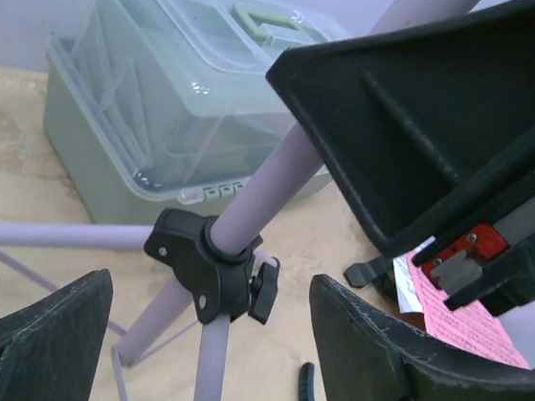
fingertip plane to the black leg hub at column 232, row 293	2.2 centimeters
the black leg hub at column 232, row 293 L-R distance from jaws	0.8 centimeters right
